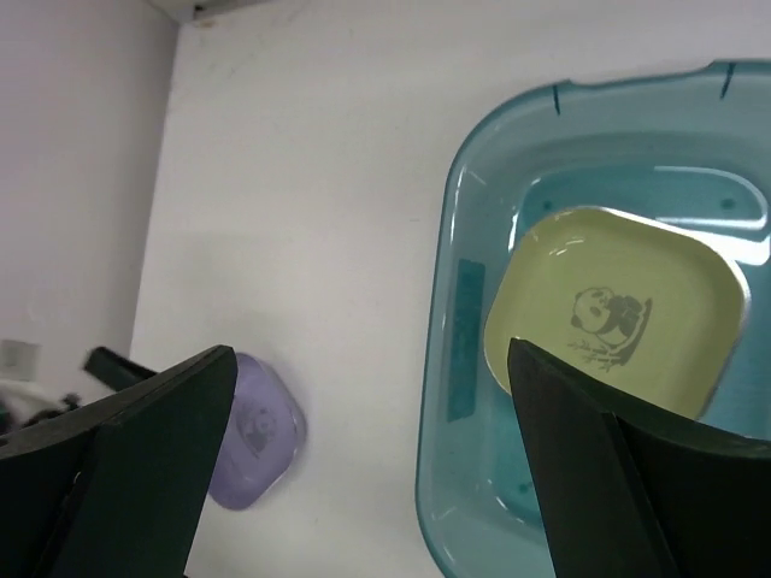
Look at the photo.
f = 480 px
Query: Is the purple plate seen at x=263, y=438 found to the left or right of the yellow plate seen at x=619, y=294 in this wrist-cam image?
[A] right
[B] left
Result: B
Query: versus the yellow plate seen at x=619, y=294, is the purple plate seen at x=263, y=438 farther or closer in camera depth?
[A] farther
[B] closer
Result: A
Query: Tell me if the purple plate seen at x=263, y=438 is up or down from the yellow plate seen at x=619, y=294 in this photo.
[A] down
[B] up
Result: A
